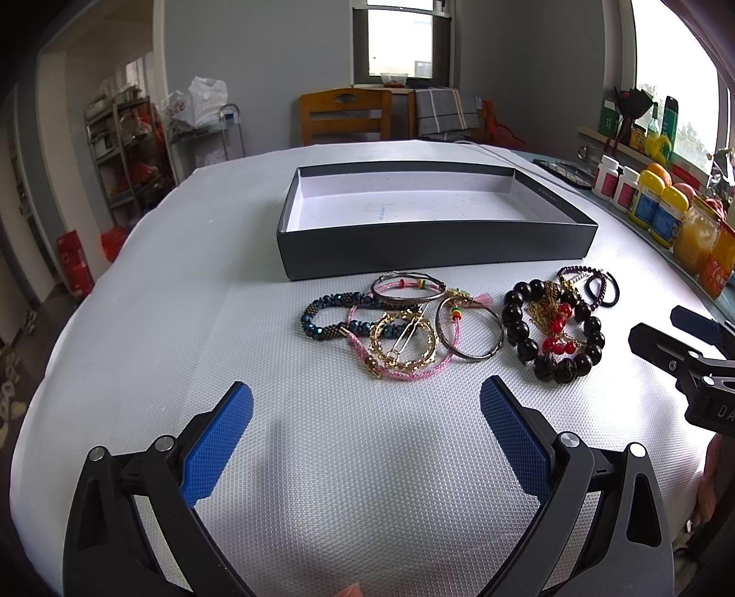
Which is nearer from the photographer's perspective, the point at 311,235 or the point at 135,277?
the point at 311,235

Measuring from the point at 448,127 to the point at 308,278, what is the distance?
121.2cm

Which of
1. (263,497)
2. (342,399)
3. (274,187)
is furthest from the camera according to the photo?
(274,187)

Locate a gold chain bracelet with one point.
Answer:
(405, 344)

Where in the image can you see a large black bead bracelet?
(519, 321)

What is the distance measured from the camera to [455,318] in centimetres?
17.1

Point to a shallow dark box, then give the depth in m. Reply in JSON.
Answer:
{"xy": [436, 250], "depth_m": 0.203}

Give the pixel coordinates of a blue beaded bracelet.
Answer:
(321, 317)

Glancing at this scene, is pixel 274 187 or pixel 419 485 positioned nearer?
pixel 419 485

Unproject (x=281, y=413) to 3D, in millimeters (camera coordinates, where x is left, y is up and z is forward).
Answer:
(43, -55, 130)

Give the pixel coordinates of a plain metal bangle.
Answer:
[469, 325]

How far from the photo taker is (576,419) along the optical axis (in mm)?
116

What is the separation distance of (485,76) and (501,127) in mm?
333

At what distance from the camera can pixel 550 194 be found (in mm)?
268

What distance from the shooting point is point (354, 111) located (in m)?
1.083

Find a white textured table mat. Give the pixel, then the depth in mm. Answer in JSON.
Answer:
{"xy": [151, 321], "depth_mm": 176}

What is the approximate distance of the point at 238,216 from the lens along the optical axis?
0.986 ft

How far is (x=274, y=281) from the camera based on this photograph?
20.7cm

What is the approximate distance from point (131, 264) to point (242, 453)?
0.915ft

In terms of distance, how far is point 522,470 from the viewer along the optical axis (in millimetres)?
67

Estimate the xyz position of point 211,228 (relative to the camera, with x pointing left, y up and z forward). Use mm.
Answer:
(182, 88, 285)

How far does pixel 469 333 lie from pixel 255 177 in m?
0.424

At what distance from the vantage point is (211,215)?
0.313 metres
